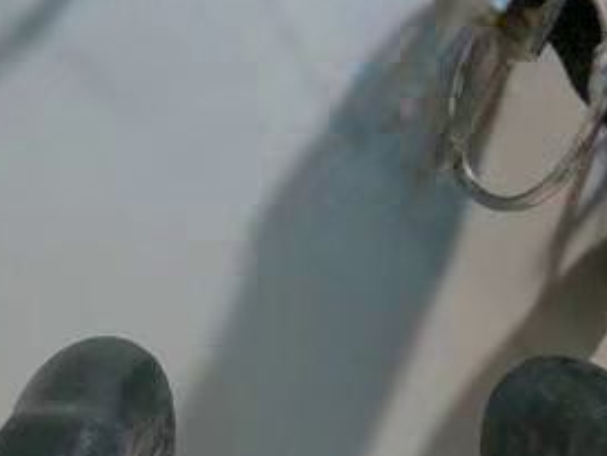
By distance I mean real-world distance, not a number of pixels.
The direct distance between pixel x=534, y=399 and pixel x=428, y=441 works out to 12.6 centimeters.
Taking depth into account, pixel x=383, y=363 and pixel x=430, y=301 are 1.8 centimeters apart.
Out of pixel x=534, y=399 and pixel x=430, y=301, closest to the camera is pixel x=534, y=399.
Of the two, pixel x=263, y=14 and pixel x=428, y=441, the one nearest the camera is pixel x=263, y=14.
The straight-line distance between pixel x=267, y=25 and pixel x=263, y=14 is 0.2 centimeters.
In camera coordinates, pixel x=383, y=363 has a depth of 20.1 centimeters.
